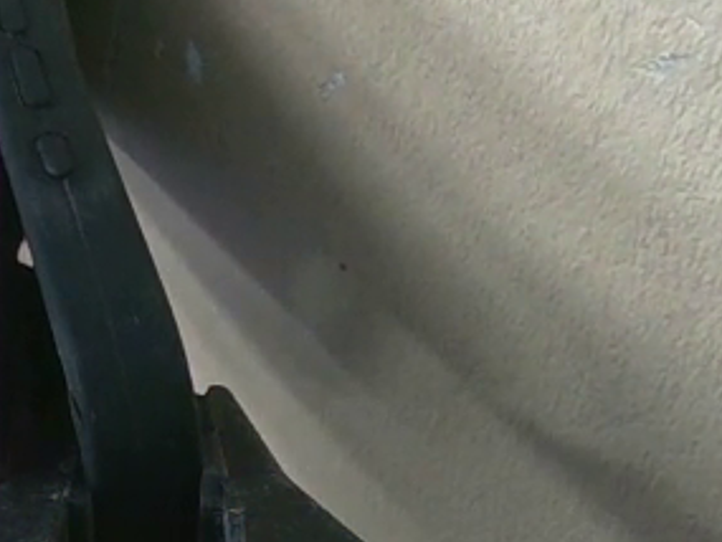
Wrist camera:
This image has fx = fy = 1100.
Measured from the camera, point (551, 211) is 13.6 cm away.
Looking through the camera, point (416, 211) is about 15.5 cm away.
Out of point (558, 401) and point (198, 325), the one further from the camera is point (198, 325).
The camera sees point (378, 335) at a depth of 16.9 cm.
The range from the camera to point (211, 477) is 10.7 cm.
From point (551, 211) to point (558, 401) it is 2.5 cm.
Point (510, 452) has a depth from the camera of 15.4 cm.
